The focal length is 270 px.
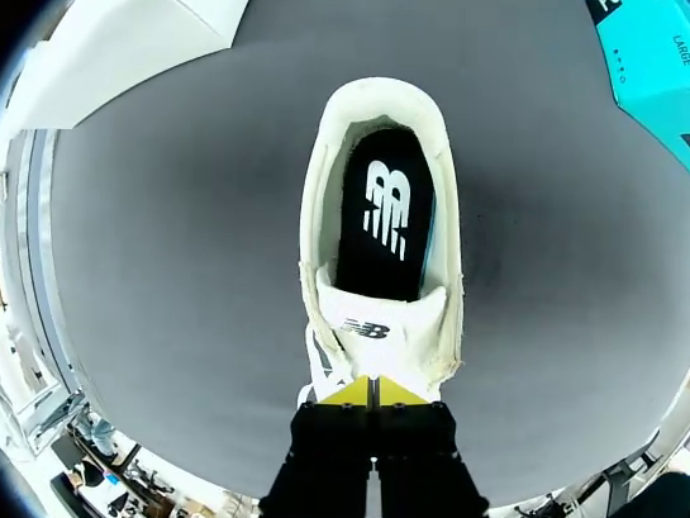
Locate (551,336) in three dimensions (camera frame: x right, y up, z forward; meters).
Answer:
(0.204, -0.075, 0.198)

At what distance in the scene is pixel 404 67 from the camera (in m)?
0.171

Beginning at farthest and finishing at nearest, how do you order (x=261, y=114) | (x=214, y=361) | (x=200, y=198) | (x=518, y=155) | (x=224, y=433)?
(x=224, y=433) > (x=214, y=361) > (x=200, y=198) > (x=261, y=114) > (x=518, y=155)

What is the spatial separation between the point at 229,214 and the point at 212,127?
8.6 centimetres

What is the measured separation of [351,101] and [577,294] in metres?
0.263

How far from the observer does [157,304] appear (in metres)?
0.249

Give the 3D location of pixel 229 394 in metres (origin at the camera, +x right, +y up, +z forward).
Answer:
(-0.139, -0.153, 0.261)

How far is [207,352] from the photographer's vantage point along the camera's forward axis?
0.252m

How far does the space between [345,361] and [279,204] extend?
13.7 cm

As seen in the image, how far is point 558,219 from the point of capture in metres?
0.177

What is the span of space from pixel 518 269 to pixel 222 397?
0.344m

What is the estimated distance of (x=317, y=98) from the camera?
0.608 ft

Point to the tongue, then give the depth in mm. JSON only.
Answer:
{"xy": [374, 333], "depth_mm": 110}

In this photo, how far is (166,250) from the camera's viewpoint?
9.12 inches

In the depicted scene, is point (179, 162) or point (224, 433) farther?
point (224, 433)

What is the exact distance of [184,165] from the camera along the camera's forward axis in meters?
0.210

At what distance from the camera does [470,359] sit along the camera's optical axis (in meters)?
0.214

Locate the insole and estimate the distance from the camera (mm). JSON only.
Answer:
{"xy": [388, 214], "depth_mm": 160}

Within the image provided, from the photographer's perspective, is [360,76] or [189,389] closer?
[360,76]
